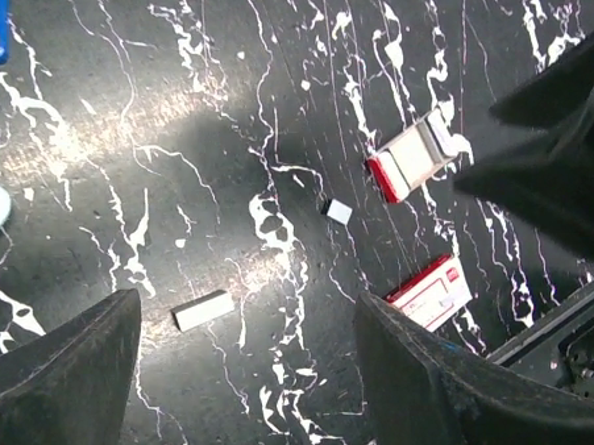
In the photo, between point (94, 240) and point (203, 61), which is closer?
point (94, 240)

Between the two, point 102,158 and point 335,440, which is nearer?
point 102,158

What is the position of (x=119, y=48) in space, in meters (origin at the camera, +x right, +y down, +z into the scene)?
(-0.104, -0.102, 0.296)

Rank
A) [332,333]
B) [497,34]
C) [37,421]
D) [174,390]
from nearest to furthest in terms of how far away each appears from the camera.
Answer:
[37,421] < [174,390] < [332,333] < [497,34]

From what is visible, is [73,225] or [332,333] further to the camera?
[332,333]

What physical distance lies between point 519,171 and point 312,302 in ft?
0.548

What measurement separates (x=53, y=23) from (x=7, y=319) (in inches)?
6.55

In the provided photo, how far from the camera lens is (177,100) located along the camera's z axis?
1.024 feet

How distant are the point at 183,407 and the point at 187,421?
1.0cm

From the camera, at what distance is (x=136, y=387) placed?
300 mm

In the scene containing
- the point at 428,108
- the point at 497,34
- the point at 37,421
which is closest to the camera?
the point at 37,421

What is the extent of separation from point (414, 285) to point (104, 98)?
0.247 meters

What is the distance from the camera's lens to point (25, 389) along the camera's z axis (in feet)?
0.241

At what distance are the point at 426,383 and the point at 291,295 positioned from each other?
0.262 m

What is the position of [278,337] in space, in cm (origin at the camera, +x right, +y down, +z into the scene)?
(-1.3, 7.7, 34.4)

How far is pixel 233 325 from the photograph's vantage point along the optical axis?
1.081ft

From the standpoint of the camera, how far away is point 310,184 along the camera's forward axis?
355 millimetres

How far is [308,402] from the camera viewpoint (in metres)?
0.356

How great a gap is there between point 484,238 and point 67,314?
0.320 meters

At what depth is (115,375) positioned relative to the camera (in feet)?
0.385

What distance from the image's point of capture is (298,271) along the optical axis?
35.1 cm

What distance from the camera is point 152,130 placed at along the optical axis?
0.305 metres

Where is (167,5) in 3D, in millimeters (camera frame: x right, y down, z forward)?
(-78, -131, 309)
